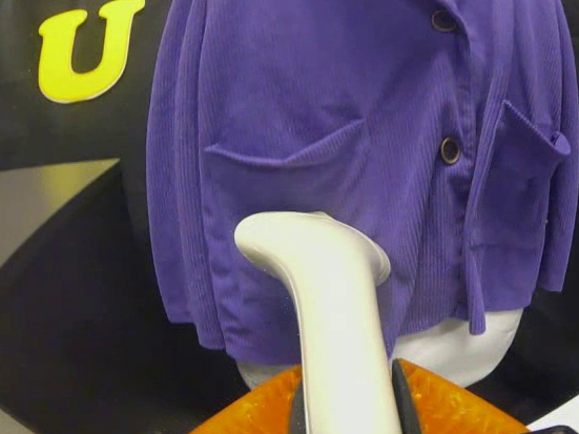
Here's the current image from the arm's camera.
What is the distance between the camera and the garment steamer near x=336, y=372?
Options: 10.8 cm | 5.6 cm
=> 10.8 cm
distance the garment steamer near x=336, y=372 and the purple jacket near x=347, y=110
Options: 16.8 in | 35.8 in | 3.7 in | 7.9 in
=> 7.9 in
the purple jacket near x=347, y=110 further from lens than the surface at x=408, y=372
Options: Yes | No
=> Yes
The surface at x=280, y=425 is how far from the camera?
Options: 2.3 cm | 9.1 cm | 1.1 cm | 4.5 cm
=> 9.1 cm
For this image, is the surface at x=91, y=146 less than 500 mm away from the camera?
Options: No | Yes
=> No
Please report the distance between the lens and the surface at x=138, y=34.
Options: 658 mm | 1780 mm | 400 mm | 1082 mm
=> 658 mm
